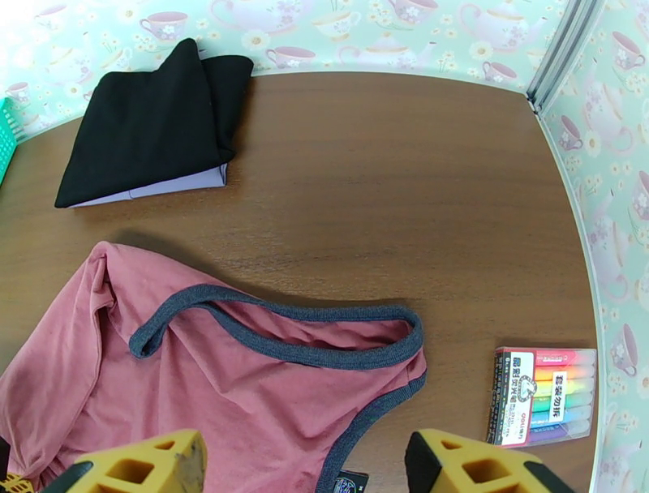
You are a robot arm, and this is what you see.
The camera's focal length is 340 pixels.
From this vantage point, how far off is pixel column 530, row 191? In millimeters, please. No need to be exact.
331 mm.
Pixel column 145, row 226 — depth? In millimeters, please. No need to be exact.
335 mm.
Which has more distance from the camera: pixel column 131, row 83 or pixel column 58, row 432?
Pixel column 131, row 83.
How far away from the viewer does pixel column 62, row 253 sit? In millimeters, please. No need to be exact.
332 mm.
